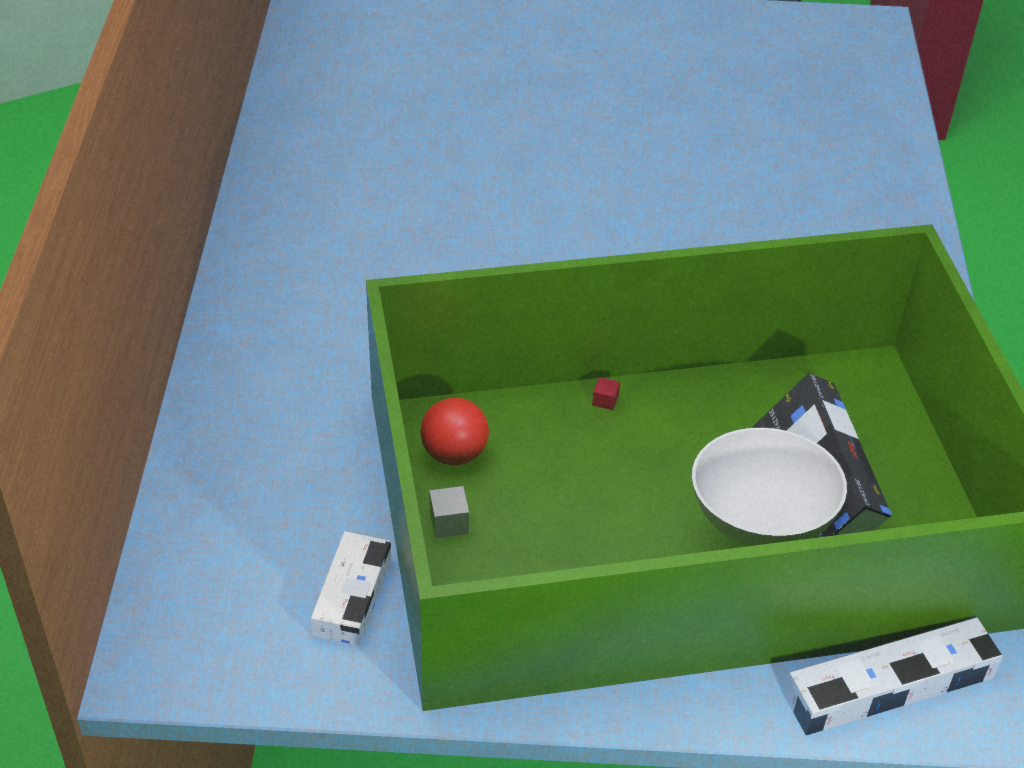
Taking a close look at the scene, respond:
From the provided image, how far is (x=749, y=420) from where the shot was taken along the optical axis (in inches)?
68.27

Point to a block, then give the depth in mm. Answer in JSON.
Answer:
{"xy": [449, 512], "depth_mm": 1591}

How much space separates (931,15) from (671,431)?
1.96m

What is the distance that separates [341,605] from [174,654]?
0.16 metres

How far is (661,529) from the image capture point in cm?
162.7

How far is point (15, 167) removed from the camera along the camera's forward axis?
3432 millimetres

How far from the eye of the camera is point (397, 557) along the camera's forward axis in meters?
1.60

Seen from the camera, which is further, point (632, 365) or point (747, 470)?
point (632, 365)

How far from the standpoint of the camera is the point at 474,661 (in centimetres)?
143.2

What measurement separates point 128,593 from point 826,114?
1.11 m

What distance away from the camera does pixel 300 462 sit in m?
1.68

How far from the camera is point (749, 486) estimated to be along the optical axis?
5.276ft

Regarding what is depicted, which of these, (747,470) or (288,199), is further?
(288,199)

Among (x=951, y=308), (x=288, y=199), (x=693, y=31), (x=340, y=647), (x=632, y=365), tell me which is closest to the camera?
(x=340, y=647)

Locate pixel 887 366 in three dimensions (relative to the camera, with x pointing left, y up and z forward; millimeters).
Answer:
(-417, 19, 1797)

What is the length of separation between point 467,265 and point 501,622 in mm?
610

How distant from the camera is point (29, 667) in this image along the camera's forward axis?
2564 millimetres

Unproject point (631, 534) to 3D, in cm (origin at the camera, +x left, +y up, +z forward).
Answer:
(-12.0, -15.1, 162.1)
